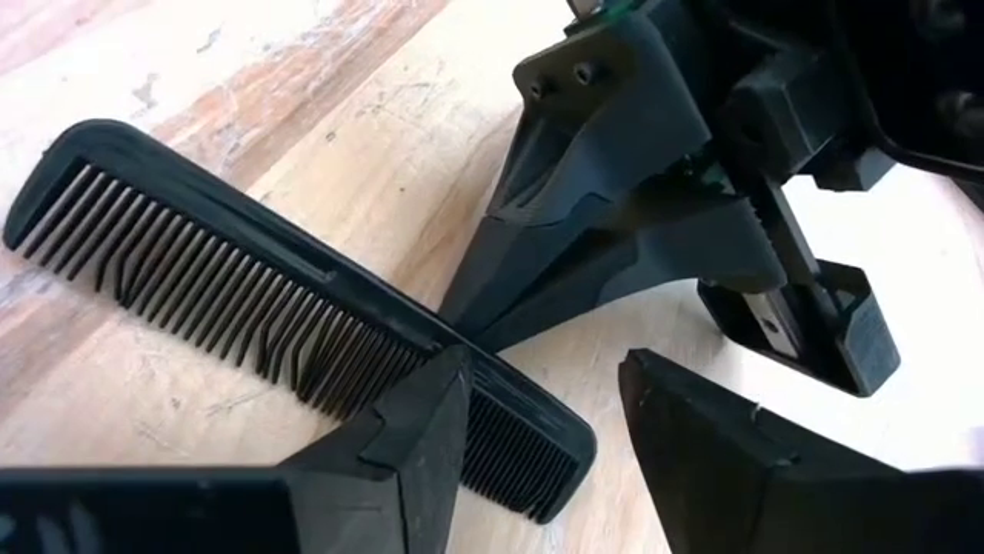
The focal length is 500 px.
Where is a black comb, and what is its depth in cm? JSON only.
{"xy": [125, 217], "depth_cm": 9.7}
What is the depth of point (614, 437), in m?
0.140
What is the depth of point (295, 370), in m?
0.104
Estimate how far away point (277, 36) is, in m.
0.134
